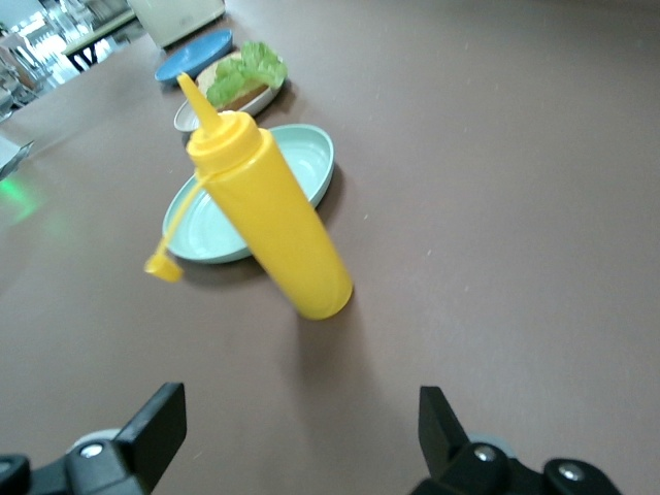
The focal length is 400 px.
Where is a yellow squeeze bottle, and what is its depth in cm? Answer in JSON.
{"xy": [243, 172], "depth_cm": 20.1}
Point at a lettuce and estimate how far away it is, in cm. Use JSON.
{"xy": [260, 66], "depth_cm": 59.5}
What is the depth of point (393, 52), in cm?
55.3
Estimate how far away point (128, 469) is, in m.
0.10
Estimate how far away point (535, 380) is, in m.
0.21
